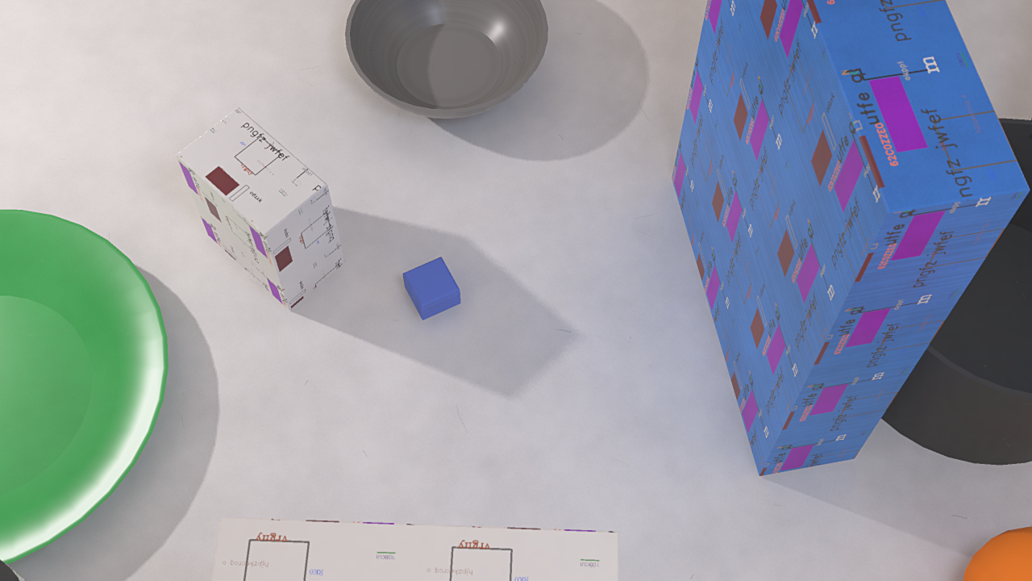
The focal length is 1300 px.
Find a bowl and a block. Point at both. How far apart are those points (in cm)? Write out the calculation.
Bowl: pixel (446, 52), depth ≈ 85.4 cm
Block: pixel (431, 288), depth ≈ 75.4 cm
Gap across the image ≈ 15.5 cm
Depth gap = 85.4 − 75.4 = 10.0 cm
Distance = √(gap across the image² + depth gap²) = √(15.5² + 10.0²) = 18.4 cm
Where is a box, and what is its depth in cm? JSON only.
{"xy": [835, 206], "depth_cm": 52.9}
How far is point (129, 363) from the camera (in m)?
0.737
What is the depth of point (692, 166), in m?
0.753
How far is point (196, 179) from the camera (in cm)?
71.9
